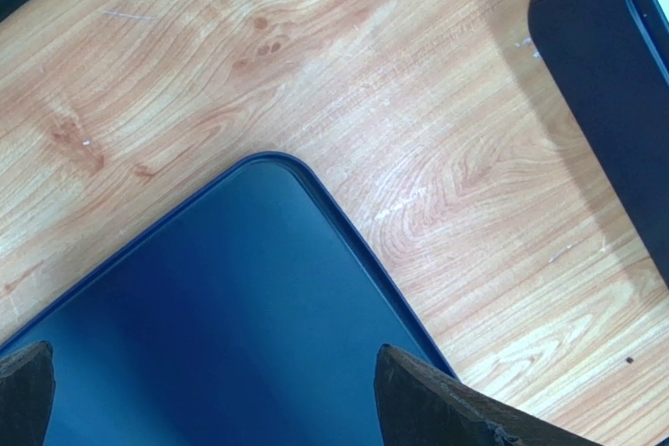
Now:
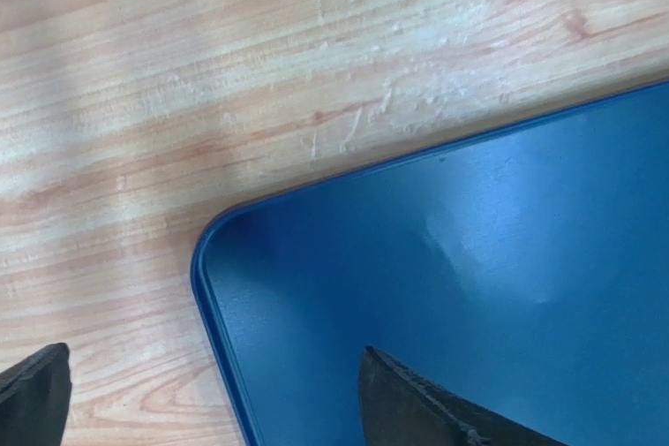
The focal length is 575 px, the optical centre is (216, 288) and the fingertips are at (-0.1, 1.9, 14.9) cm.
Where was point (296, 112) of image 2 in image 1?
out of view
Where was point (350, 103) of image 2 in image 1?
[25, 271]
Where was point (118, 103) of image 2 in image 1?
out of view
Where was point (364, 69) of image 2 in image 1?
[22, 247]
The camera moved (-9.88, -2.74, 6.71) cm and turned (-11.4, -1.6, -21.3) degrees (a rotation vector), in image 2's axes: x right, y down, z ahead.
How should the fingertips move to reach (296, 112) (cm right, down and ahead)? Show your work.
Same point in image 1: out of view, so can't triangulate
Depth by eye ~ 17.4 cm
Right of the camera = (x - centre x) * depth / focal length = (296 - 216) * 17.4 / 575 = 2.4 cm
Down from the camera = (y - centre y) * depth / focal length = (112 - 288) * 17.4 / 575 = -5.3 cm
From the fingertips = (right, down, depth) - fingertips = (2.4, -5.3, 17.4) - (-0.1, 1.9, 14.9) = (2.5, -7.2, 2.5) cm
Between the fingers? no
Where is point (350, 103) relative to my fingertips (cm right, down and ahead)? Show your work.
Same point in image 1: (25, 271)
Lens distortion: small
Without the rotation = (25, 271) rotated by (11.4, 1.6, 21.3) degrees = (77, 89)
Parallax in x = 77 - 350 = -273 px
Pixels from centre = 77 - 216 = -139 px
Depth = (focal length * move right - pixels from centre * move ahead) / parallax = (575 * (-9.88) - (-139) * 6.71) / (-273) = (-5681 - (-932.69)) / (-273) = -4748.31 / (-273) = 17.4 cm
Right of the camera = (x - centre x) * depth / focal length = (350 - 216) * 17.4 / 575 = 4.1 cm
Down from the camera = (y - centre y) * depth / focal length = (103 - 288) * 17.4 / 575 = -5.6 cm
From the fingertips = (right, down, depth) - fingertips = (4.1, -5.6, 17.4) - (-0.1, 1.9, 14.9) = (4.2, -7.5, 2.5) cm
Between the fingers? no
